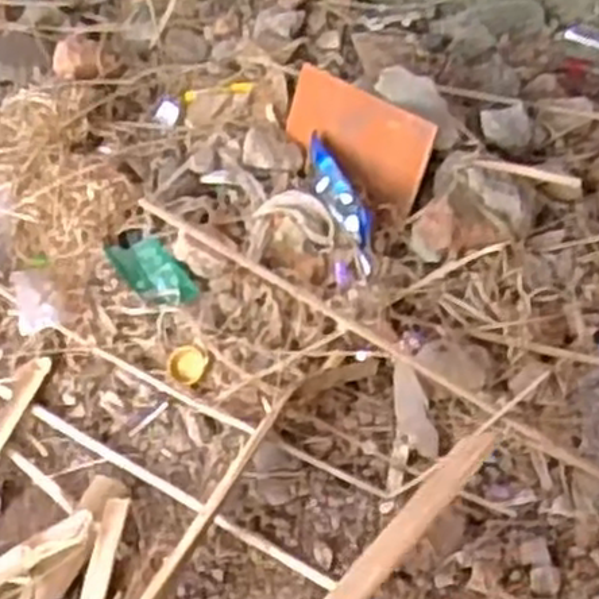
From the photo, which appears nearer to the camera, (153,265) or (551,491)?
(551,491)

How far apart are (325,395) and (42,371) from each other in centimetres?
30.2

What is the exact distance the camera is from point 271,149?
1172mm

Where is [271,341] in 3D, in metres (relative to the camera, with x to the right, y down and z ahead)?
(-0.029, 0.045, 1.027)

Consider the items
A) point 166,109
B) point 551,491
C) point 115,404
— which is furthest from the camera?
point 166,109

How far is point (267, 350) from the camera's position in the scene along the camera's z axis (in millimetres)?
1016

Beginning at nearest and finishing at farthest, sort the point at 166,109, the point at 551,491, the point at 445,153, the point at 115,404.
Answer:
the point at 551,491
the point at 115,404
the point at 445,153
the point at 166,109

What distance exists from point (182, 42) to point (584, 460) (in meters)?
0.824

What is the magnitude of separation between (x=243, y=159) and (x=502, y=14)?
1.674ft

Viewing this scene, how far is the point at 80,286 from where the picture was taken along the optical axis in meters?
1.063

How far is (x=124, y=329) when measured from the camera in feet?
3.396

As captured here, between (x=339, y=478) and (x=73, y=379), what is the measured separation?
0.991 ft

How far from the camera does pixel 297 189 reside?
1.114 metres

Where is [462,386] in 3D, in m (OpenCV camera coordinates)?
(0.161, 0.086, 0.969)

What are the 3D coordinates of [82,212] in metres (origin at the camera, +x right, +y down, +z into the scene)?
(-0.242, -0.097, 1.107)

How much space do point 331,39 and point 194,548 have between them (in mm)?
801

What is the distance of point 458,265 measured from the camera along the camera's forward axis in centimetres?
102.8

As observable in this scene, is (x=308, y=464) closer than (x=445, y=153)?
Yes

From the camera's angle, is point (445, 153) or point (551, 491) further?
point (445, 153)

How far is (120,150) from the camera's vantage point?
119.9 cm

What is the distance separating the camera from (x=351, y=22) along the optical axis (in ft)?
4.694

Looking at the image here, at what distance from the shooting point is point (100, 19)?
4.796 feet

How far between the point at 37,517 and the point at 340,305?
0.369 m
